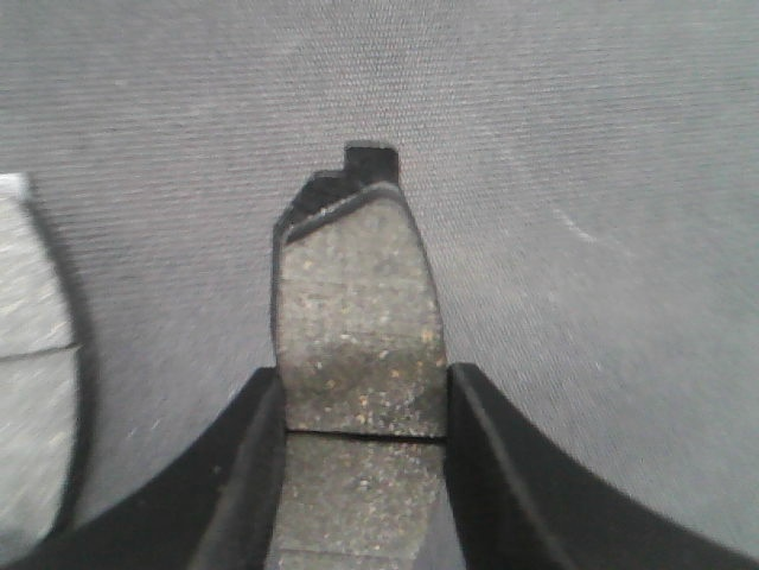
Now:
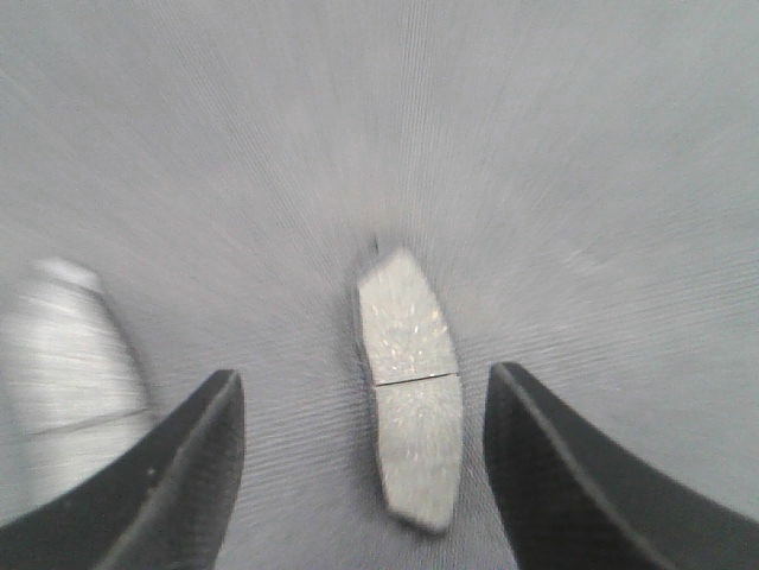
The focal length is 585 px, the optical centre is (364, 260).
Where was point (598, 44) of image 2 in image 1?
out of view
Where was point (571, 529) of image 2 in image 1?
on the gripper
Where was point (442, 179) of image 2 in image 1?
[442, 117]
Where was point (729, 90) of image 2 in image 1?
out of view
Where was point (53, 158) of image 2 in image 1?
out of view
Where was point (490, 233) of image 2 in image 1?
[487, 184]
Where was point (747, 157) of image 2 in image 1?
out of view
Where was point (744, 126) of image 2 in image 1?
out of view
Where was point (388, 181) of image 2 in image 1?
[380, 111]
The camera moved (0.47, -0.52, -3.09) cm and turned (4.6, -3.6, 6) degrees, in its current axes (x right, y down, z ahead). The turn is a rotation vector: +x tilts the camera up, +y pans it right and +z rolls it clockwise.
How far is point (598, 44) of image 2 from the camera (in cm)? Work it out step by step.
Match in image 1: out of view, so can't triangulate
Estimated depth ≈ 28.2 cm
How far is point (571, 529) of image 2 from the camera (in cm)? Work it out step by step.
Match in image 1: it moves with the camera, so can't triangulate
Estimated depth ≈ 8.1 cm
